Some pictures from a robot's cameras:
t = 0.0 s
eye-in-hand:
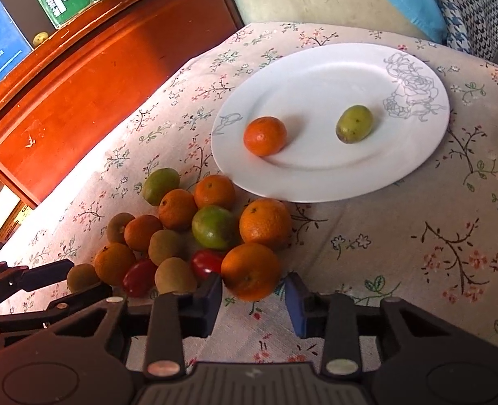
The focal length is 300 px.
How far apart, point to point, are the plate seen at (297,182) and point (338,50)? Approx. 17.7 cm
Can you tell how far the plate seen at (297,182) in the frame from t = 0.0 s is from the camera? Approx. 19.8 cm
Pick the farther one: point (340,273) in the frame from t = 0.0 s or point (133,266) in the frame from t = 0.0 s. Point (133,266) in the frame from t = 0.0 s
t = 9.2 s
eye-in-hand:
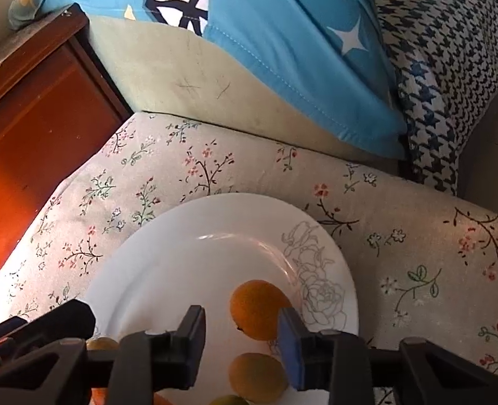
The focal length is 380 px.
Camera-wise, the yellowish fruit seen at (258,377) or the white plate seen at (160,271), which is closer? The yellowish fruit
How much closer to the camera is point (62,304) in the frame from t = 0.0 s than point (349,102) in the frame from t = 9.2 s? 6.9 cm
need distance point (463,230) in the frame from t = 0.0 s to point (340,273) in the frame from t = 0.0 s Approx. 8.0 cm
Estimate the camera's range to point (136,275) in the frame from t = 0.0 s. Approx. 19.6 cm
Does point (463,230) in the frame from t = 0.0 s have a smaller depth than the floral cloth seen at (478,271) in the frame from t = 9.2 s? Yes
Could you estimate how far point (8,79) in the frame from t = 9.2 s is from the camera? Approx. 32.4 cm
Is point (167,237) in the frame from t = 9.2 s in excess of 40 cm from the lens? No
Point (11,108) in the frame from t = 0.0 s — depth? Approx. 29.2 cm
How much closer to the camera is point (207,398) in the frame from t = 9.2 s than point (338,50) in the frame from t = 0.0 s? 7.8 cm
